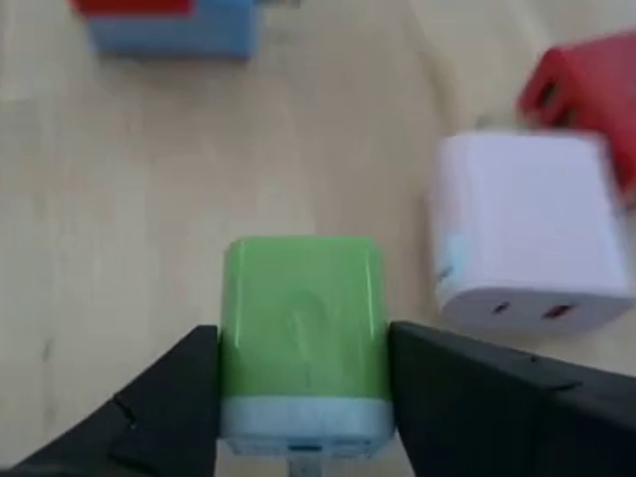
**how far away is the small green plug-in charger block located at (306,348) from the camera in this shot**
0.097 meters.

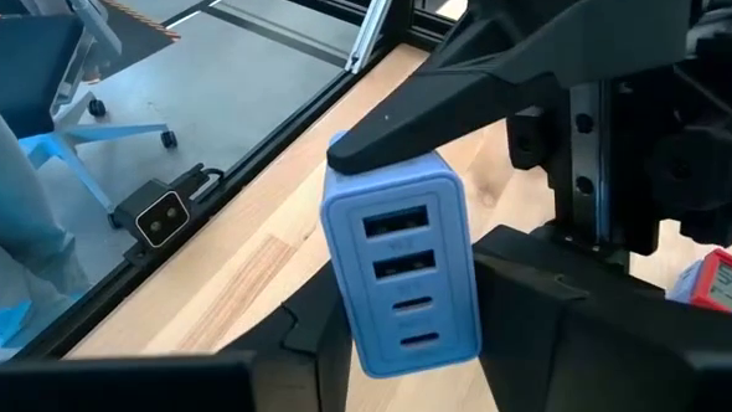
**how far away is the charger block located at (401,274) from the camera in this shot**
0.080 meters.

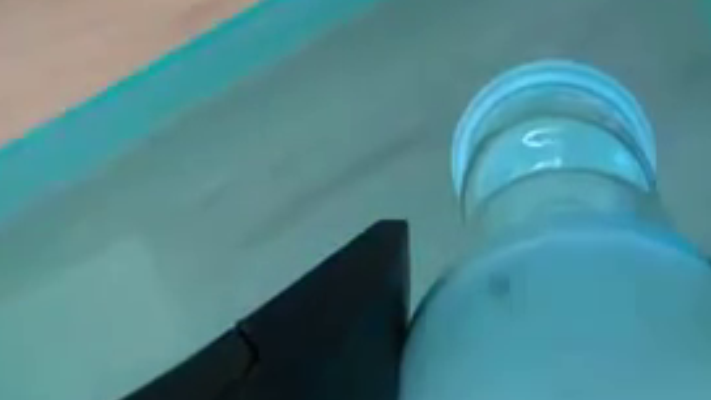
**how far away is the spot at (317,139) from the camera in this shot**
0.241 meters.

